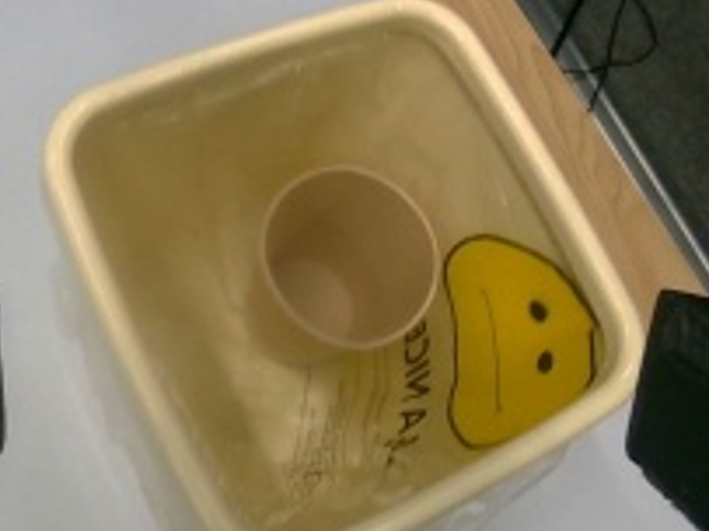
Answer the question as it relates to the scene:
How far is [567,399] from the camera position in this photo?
10.56 inches

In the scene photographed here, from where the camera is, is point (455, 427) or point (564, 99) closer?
point (455, 427)

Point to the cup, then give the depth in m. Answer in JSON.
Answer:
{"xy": [351, 256], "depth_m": 0.359}

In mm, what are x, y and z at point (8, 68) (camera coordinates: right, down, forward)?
(-178, -102, 371)

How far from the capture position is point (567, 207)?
264 mm

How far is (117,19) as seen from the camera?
0.402 meters

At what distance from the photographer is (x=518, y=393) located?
0.288m

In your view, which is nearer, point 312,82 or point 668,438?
point 668,438

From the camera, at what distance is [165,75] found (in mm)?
230

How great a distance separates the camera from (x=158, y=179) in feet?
0.894

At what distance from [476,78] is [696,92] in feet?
4.411

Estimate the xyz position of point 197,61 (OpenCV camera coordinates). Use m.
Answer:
(-0.050, -0.064, 0.236)

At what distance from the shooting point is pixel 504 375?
299 mm

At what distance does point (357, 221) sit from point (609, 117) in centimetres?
114.5

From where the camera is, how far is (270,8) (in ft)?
1.443

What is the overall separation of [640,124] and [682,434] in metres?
1.407

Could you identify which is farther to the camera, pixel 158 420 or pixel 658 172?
pixel 658 172

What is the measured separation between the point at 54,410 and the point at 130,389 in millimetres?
147
